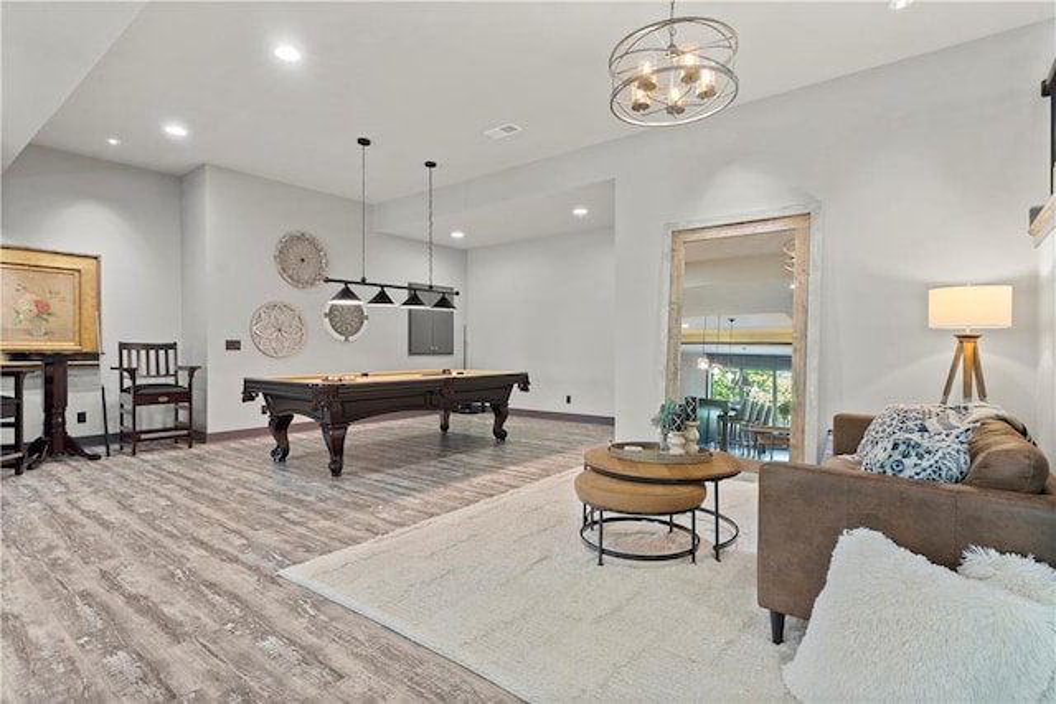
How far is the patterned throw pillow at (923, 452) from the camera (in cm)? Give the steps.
Endpoints: (861, 461), (970, 460)
Actual span ≈ 37.8 cm
Span in pixels = √((970 − 861)² + (461 − 460)²) = 109 px
Focal length ≈ 520 px
Depth = focal length × actual span ÷ span in pixels = 520 × 37.8 ÷ 109 = 180.3 cm
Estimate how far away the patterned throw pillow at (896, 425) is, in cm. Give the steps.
Endpoints: (859, 442), (931, 408)
Actual span ≈ 40.9 cm
Span in pixels = √((931 − 859)² + (442 − 408)²) = 80 px
Depth = focal length × actual span ÷ span in pixels = 520 × 40.9 ÷ 80 = 265.9 cm
